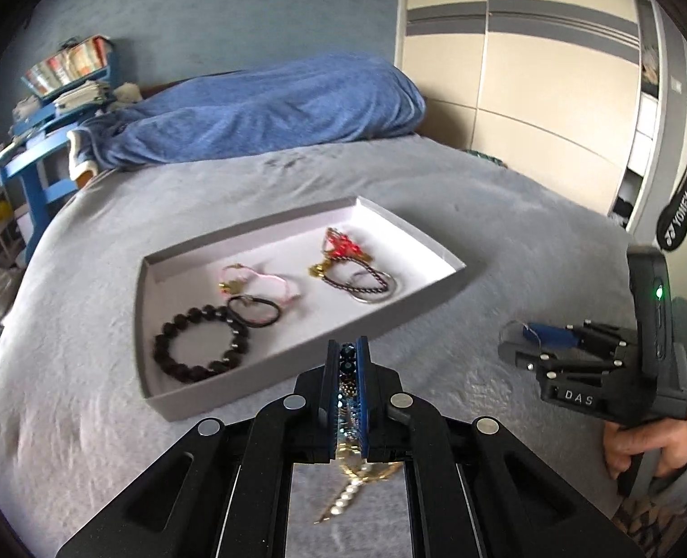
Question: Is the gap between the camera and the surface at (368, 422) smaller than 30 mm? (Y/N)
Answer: N

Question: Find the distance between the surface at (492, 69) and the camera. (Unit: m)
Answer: 1.023

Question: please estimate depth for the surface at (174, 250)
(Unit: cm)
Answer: 27.2

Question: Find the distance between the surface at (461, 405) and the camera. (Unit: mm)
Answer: 176

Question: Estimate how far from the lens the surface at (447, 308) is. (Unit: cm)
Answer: 25.8

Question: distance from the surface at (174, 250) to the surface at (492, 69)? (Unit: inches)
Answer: 65.7

